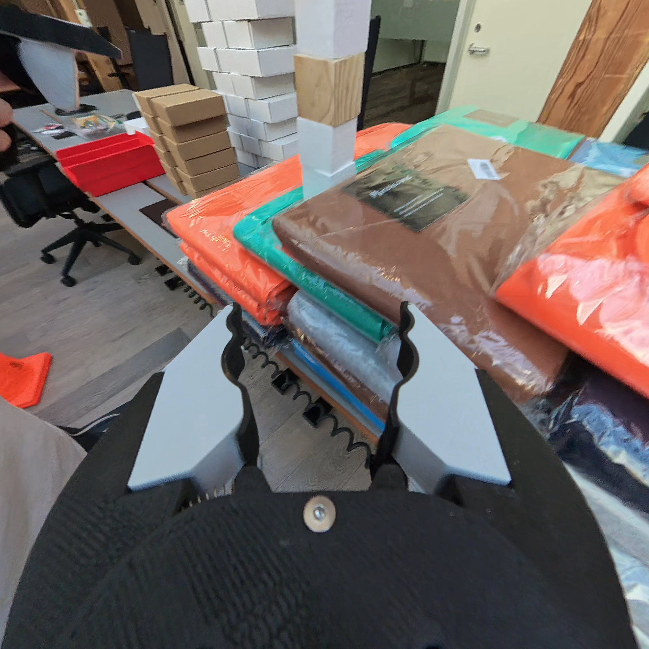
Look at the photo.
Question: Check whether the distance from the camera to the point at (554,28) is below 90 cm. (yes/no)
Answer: No.

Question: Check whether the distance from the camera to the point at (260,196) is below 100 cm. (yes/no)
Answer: Yes.

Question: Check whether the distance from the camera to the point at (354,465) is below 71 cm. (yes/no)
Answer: No.

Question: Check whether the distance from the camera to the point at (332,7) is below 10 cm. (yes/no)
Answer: No.

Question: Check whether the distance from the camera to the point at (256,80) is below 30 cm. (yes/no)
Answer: No.

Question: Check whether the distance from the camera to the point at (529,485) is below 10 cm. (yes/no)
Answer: Yes.

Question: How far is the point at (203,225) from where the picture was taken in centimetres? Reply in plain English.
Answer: Close to 42.9 cm.

